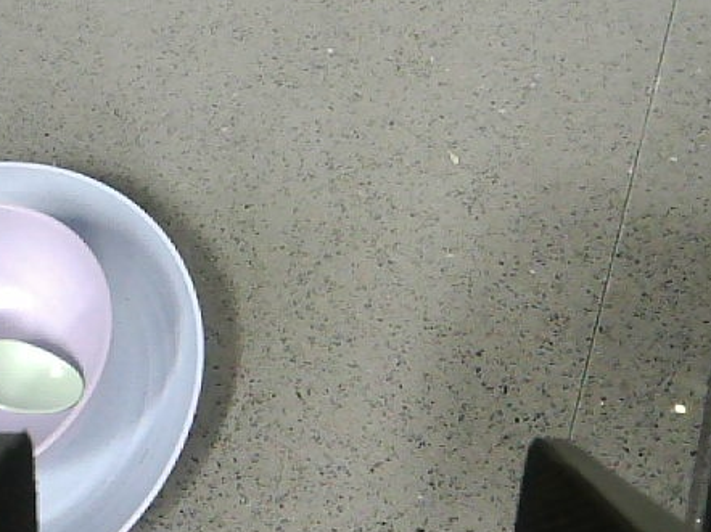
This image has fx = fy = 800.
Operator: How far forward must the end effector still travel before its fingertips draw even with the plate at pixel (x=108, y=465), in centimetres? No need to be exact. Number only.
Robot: 22
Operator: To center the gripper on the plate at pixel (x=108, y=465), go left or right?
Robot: left
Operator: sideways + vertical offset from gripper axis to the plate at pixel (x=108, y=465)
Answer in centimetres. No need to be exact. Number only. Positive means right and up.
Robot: [-8, -13]
